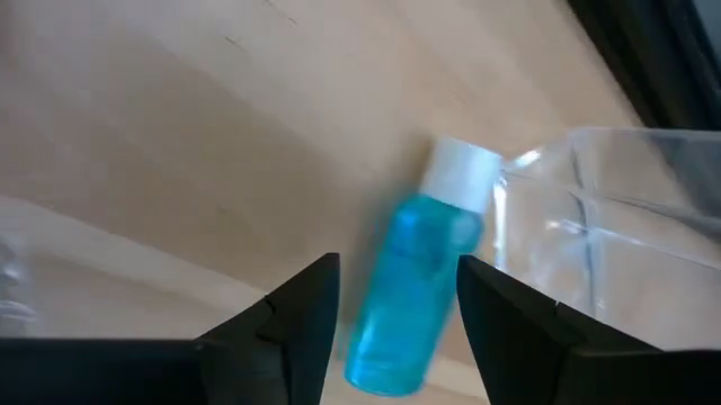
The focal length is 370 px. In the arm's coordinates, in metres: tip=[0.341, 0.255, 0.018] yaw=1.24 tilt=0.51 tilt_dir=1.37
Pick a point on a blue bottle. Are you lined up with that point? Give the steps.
Blue bottle: pixel (416, 286)
Spot straight below the gripper: (387, 262)
Offset right in the image ≈ 0.007 m
Offset up in the image ≈ -0.007 m
Image right, in the arm's axes = (cos(yaw), sin(yaw)) = (cos(1.24), sin(1.24)) = (0.325, 0.946)
Image up, in the arm's axes = (-sin(yaw), cos(yaw)) = (-0.946, 0.325)
Move = offset right × image right + offset up × image up = 0.007 × (0.325, 0.946) + (-0.007) × (-0.946, 0.325) = (0.009, 0.004) m
Goal = tip + move = (0.341, 0.255) + (0.009, 0.004) = (0.350, 0.259) m
Distance to move = √(0.009² + 0.004²) = 0.010 m
Lined up (within 0.02 m)? 0.010 < 0.02, so yes
